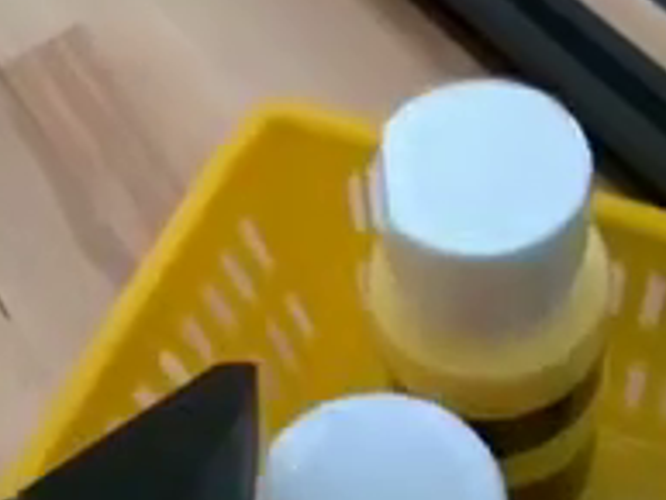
Between the point at <298, 32> and the yellow basket at <177, 267>, the distance is 11.8cm.
Between the point at <177, 439> and the point at <588, 398>, the distance is 8.7cm.
Between the point at <546, 256> and the point at <405, 29>, the distance is 16.8cm.
Between the point at <163, 101> and the point at <519, 477>, the distance is 15.4cm.
Looking through the camera, the yellow basket at <177, 267> is about 18.9cm away.
The point at <177, 439> has a depth from the camera of 8.7cm.
Looking through the camera, the point at <588, 398> is about 15.9cm away.
From the viewpoint of this photo, the point at <405, 29> is 28.6cm away.
